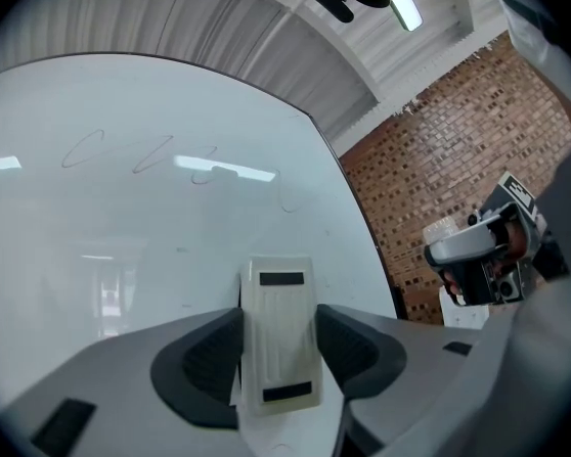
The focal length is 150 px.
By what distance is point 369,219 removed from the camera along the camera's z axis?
1633 mm

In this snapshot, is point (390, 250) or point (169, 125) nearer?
point (169, 125)

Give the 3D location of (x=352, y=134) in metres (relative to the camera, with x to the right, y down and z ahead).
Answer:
(0.885, -1.233, 1.766)

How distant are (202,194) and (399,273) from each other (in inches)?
70.90

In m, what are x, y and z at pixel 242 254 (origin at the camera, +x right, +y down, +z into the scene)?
(-0.042, 0.025, 0.147)

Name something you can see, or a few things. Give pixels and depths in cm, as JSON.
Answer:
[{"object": "eraser", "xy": [277, 333], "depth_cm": 8.6}]

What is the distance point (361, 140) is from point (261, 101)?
184.8 cm

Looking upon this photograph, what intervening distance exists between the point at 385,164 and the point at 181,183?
192.9 centimetres

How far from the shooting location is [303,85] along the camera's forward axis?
1336 mm

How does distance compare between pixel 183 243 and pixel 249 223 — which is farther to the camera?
pixel 249 223

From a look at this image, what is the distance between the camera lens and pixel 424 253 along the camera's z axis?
1.183 metres

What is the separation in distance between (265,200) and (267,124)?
212 mm

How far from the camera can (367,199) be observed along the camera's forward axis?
1.653 metres

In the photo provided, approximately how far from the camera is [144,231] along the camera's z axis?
102 millimetres

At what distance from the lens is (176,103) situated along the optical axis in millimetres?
176

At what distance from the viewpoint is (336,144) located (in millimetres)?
1968

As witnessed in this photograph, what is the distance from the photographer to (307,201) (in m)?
0.243

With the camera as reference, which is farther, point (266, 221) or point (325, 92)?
point (325, 92)
